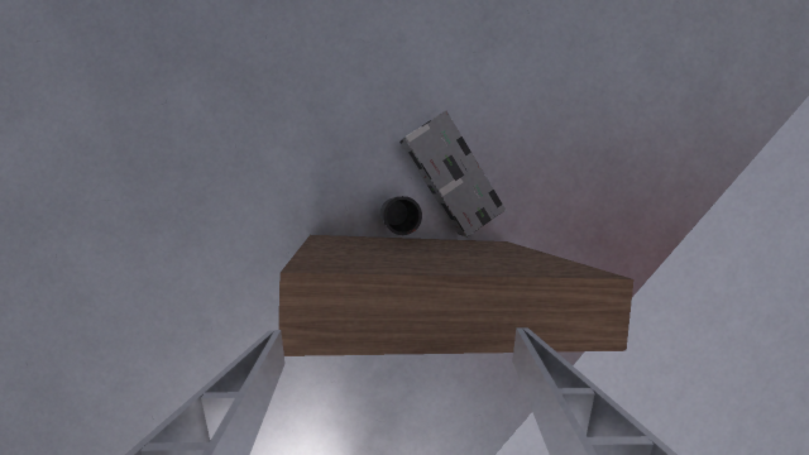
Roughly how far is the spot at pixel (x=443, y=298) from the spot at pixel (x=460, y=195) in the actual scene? approx. 16.6 cm
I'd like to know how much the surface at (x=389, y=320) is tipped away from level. approx. 0 deg
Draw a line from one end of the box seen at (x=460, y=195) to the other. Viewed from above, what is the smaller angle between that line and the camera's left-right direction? approx. 57 deg
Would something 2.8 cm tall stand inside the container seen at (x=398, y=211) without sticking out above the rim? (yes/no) yes
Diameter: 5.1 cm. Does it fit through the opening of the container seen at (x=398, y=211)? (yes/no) no
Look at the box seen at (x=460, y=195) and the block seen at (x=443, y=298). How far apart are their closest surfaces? approx. 0.6 cm
